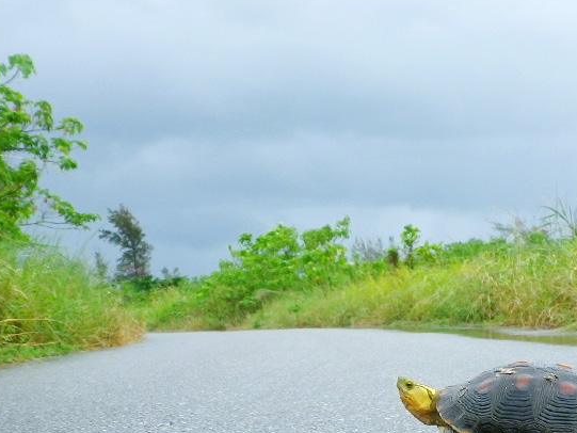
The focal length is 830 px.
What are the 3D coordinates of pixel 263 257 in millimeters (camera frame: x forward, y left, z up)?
(30191, 872, -1493)

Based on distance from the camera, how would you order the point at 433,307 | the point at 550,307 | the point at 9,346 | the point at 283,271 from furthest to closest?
the point at 283,271 > the point at 433,307 > the point at 550,307 > the point at 9,346

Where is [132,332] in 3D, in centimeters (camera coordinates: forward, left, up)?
(1162, 214, -160)

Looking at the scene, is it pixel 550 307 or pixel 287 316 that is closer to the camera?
pixel 550 307

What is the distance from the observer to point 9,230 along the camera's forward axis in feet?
37.5

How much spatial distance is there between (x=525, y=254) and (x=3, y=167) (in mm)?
8380

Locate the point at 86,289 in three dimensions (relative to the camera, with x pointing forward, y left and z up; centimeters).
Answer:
(1026, 242, -89)

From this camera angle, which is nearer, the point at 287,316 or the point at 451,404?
the point at 451,404

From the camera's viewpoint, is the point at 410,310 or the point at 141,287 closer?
the point at 410,310

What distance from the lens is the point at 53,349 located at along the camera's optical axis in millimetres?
7876

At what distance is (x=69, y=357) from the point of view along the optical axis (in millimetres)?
7534

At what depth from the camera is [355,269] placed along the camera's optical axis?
26268 millimetres

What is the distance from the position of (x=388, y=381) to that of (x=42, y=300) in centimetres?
484

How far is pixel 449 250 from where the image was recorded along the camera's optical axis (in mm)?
23014

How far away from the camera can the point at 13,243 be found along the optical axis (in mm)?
9456

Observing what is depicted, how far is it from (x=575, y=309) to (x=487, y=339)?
8.72 ft

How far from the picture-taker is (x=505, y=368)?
2507 mm

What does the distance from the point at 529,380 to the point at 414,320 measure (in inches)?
533

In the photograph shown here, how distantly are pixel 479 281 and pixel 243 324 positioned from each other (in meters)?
13.5

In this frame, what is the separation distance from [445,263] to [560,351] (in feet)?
47.6

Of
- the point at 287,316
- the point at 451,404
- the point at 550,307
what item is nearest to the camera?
the point at 451,404

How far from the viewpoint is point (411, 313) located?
51.8 ft

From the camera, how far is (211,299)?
3036 centimetres
